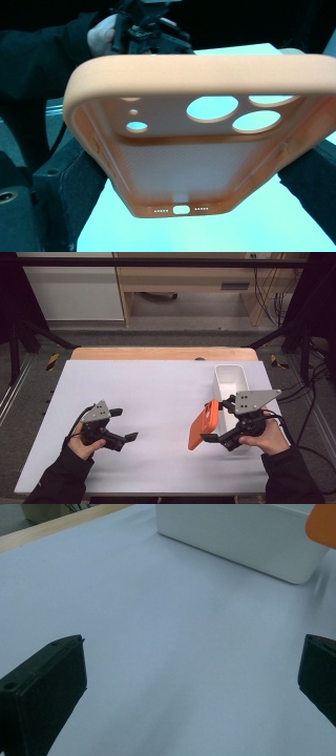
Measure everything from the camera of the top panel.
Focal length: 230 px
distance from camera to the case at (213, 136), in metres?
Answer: Close to 0.080 metres.
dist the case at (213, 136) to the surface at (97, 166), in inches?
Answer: Best guess: 1.7 inches.
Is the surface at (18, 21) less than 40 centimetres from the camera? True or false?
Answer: false
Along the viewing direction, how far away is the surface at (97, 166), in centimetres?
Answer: About 8.6 centimetres.
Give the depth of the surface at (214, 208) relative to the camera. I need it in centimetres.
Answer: About 17.6 centimetres from the camera.
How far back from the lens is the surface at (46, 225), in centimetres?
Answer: Looks like 6.7 centimetres.
